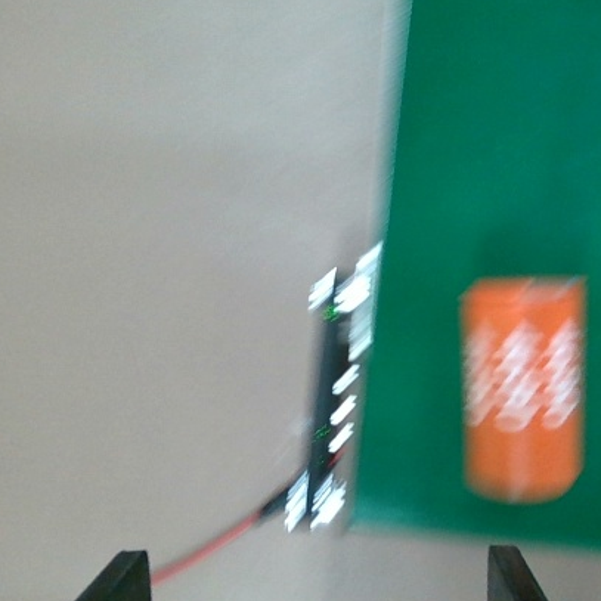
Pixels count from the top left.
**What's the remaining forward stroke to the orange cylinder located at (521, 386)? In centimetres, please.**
6.9 centimetres

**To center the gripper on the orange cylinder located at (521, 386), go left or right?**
right

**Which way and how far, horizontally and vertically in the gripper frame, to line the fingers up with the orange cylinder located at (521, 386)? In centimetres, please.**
7.5 centimetres right and 4.0 centimetres up

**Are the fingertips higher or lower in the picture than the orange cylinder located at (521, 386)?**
lower

